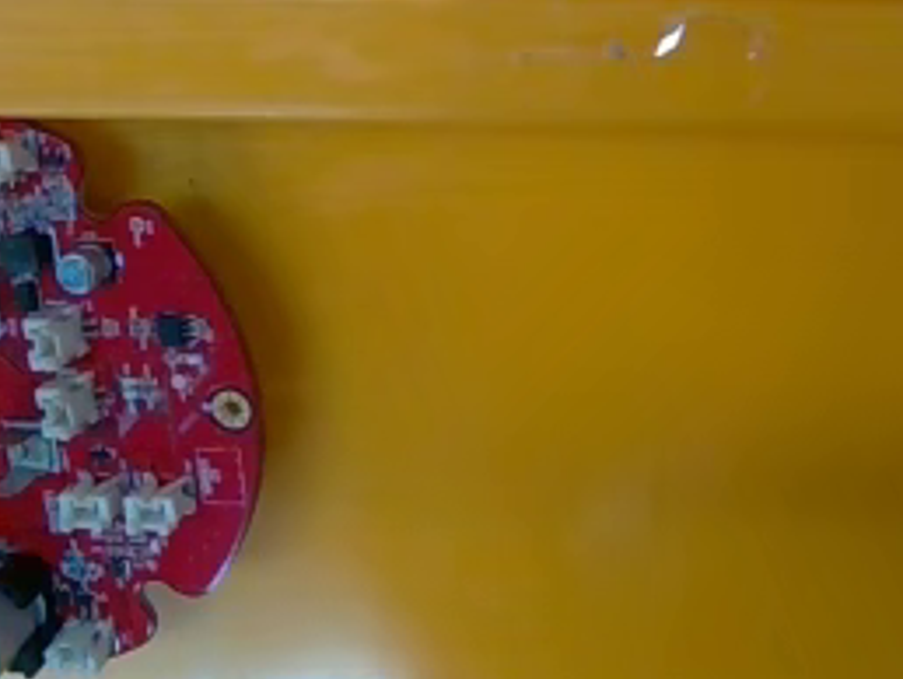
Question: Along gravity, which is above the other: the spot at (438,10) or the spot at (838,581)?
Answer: spot at (438,10)

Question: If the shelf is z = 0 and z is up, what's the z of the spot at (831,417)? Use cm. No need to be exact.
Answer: 0

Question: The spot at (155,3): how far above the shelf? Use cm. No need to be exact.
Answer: 7

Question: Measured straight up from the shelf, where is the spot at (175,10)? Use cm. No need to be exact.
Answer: 7

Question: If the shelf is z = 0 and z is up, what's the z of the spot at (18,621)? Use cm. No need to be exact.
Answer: 2

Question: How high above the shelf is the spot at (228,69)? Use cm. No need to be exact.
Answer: 7

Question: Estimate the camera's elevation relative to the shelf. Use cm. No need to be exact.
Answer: 21

